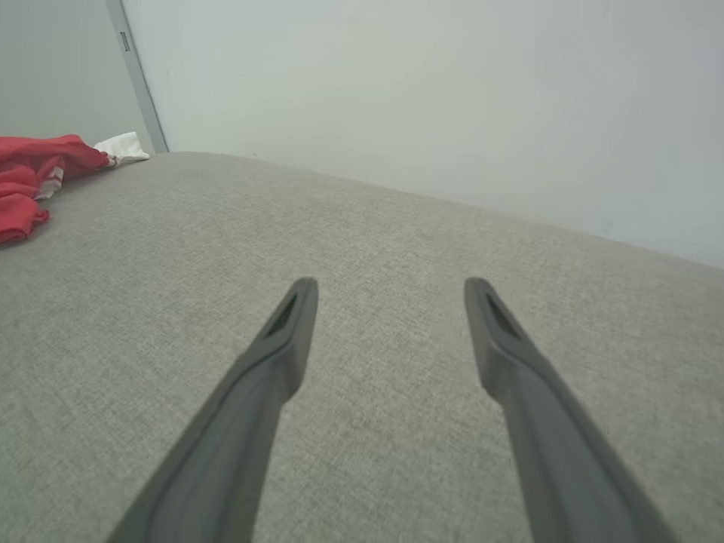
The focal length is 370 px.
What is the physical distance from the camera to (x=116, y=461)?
149 mm

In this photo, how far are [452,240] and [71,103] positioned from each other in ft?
2.902

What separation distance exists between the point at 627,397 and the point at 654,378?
2.1 centimetres

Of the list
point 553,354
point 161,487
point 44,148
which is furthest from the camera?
point 44,148

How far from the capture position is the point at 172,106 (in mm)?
830

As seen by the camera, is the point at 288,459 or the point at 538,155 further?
the point at 538,155

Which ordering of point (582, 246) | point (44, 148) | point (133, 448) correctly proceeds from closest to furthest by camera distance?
point (133, 448)
point (582, 246)
point (44, 148)

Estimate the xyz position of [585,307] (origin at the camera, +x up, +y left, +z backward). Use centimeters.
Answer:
(-2.1, -13.0, -20.4)

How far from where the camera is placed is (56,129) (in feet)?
2.489

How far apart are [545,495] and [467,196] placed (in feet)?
1.611

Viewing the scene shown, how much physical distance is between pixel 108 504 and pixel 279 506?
0.064 m

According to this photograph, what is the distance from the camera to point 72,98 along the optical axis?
0.765 metres

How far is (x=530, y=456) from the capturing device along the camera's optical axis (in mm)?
64

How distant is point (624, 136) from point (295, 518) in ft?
1.496

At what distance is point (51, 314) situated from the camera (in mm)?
227

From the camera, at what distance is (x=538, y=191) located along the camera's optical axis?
451mm

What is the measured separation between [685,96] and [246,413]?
1.538 feet

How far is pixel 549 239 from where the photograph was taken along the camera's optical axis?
0.286m

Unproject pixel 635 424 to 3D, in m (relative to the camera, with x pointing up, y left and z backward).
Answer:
(-0.063, -0.112, -0.141)

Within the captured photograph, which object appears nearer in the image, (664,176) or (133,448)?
(133,448)

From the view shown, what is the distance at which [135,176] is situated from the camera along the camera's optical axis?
452mm

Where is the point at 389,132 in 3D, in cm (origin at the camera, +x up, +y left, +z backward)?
(20.7, -4.1, -54.0)
